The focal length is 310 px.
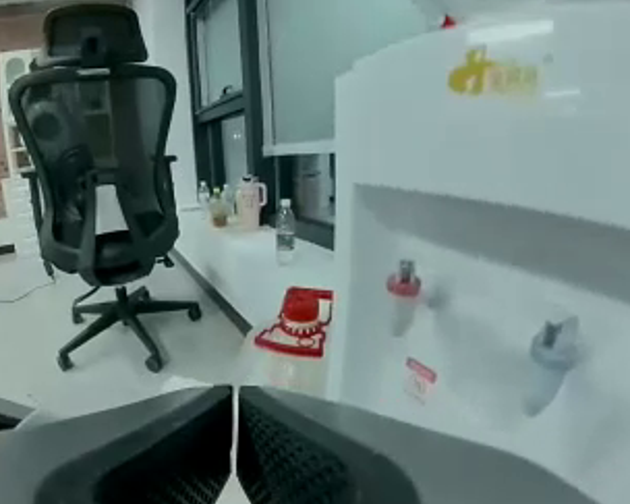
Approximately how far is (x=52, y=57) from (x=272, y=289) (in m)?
1.008

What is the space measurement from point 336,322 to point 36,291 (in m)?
2.081

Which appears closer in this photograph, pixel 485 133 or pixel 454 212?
pixel 485 133

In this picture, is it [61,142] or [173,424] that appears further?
[61,142]

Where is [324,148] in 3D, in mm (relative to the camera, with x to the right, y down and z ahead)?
(45, -412, 1228)

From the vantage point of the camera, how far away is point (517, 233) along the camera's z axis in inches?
7.45

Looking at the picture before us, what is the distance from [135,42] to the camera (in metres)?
0.733

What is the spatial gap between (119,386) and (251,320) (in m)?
0.560

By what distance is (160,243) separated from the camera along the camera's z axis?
1.001 metres

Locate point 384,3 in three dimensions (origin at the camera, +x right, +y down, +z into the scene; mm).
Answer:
(252, -768, 840)

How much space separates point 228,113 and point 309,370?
1.690m

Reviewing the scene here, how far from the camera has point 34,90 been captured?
23.62 inches

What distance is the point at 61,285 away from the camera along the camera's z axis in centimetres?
158.2

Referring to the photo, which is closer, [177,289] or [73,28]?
[73,28]

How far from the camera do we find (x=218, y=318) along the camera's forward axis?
1.410 m

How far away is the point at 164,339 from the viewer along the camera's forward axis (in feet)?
3.984

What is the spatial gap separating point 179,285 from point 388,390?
1.666 metres

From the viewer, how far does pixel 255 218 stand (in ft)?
4.829

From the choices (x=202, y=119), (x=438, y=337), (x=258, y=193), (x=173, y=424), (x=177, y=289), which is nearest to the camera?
(x=173, y=424)

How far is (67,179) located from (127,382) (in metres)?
0.741

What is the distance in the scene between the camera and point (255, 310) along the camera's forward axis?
1160mm

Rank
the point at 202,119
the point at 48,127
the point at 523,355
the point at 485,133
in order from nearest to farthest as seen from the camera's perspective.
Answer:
the point at 485,133
the point at 523,355
the point at 48,127
the point at 202,119

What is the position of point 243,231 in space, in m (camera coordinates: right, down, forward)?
(-0.342, -0.101, 1.484)
